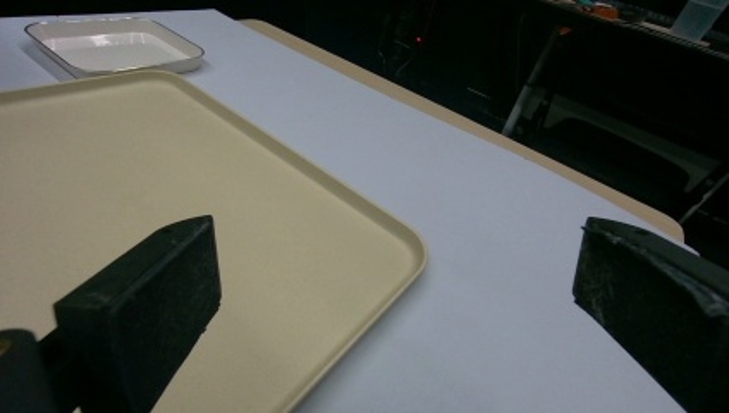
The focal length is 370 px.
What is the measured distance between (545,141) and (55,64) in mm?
1058

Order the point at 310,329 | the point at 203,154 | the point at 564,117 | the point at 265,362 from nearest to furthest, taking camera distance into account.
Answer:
the point at 265,362, the point at 310,329, the point at 203,154, the point at 564,117

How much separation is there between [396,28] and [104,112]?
1798 millimetres

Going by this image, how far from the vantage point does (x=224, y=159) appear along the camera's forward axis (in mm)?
333

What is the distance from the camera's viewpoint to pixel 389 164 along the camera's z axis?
0.385 m

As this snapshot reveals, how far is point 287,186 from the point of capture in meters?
0.321

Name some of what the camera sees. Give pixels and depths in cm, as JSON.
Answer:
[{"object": "dish", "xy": [110, 43], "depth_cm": 47.9}]

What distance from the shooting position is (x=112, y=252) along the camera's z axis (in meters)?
0.237

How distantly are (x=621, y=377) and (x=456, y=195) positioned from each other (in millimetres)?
192

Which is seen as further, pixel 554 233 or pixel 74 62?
pixel 74 62

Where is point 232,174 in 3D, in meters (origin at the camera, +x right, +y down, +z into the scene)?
(-0.111, -0.028, 0.320)

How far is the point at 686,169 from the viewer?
1117 mm

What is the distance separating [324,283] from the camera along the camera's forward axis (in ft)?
0.827

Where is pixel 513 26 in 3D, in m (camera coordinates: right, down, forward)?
(0.668, -0.804, 1.649)

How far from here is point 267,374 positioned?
0.198m

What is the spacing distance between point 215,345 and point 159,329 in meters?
0.155

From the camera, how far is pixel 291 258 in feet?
0.859

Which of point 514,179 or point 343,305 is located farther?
point 514,179
